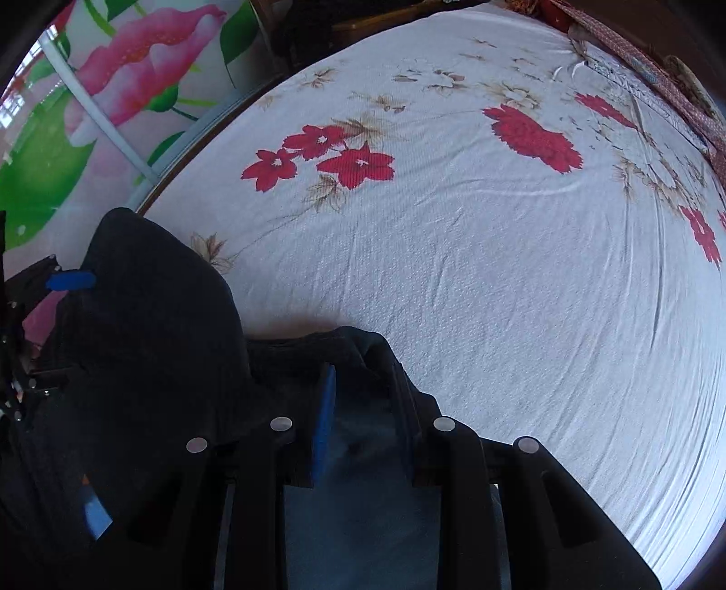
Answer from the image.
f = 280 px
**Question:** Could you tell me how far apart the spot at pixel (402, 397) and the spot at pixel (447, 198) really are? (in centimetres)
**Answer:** ~14.3 cm

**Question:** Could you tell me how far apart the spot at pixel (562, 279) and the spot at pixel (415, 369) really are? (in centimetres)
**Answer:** ~11.4 cm

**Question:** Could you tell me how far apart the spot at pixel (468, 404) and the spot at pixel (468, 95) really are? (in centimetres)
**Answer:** ~29.6 cm

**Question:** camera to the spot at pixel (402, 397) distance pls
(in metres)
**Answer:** Maybe 0.091 m.

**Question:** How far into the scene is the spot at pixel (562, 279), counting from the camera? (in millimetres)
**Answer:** 149 mm, roughly.

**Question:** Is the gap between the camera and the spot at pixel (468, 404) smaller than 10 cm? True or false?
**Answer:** false

